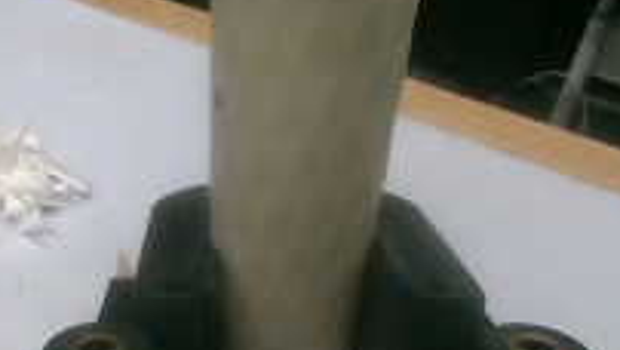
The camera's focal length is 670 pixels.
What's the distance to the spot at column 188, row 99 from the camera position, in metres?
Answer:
0.469 metres
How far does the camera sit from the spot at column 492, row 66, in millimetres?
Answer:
1877 millimetres
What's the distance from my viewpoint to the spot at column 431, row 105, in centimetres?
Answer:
54.1 centimetres
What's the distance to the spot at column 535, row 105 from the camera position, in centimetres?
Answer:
179.9 centimetres
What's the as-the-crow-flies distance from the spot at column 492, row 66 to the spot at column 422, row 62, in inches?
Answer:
9.5 inches
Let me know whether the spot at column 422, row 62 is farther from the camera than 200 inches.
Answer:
no
